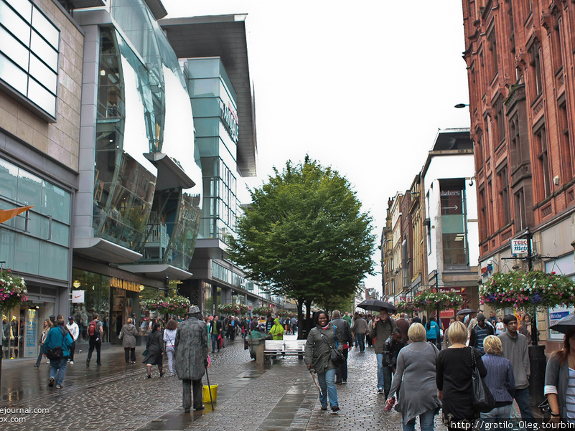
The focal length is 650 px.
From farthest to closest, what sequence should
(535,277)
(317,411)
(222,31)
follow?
(222,31), (535,277), (317,411)

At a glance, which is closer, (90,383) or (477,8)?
(90,383)

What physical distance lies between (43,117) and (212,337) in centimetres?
1400

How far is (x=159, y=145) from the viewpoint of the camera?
125ft

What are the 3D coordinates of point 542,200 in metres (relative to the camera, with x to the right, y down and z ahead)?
(9.92, -0.59, 25.30)

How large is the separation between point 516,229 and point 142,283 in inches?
1013

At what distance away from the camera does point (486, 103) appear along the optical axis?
3450 cm

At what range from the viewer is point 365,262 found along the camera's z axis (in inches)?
1383

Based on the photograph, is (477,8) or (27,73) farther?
(477,8)

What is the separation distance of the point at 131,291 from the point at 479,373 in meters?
37.8

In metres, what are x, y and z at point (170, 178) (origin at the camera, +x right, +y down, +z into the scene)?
(-7.80, -2.49, 42.87)

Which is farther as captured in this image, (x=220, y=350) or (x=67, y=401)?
(x=220, y=350)

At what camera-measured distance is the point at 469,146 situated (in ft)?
209

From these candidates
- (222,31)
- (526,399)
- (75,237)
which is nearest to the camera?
(526,399)

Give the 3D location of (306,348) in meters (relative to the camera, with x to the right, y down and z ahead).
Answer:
(0.33, 2.34, 11.35)

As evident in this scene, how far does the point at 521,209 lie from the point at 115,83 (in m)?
20.3

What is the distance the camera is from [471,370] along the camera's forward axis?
262 inches

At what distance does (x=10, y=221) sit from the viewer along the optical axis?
24.0m

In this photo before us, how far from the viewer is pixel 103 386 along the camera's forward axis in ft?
51.8

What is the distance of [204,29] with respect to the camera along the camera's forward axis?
58535mm

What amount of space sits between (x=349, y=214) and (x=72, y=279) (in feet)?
49.4

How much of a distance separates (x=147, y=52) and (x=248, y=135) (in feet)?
133

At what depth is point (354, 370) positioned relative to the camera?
66.5 ft
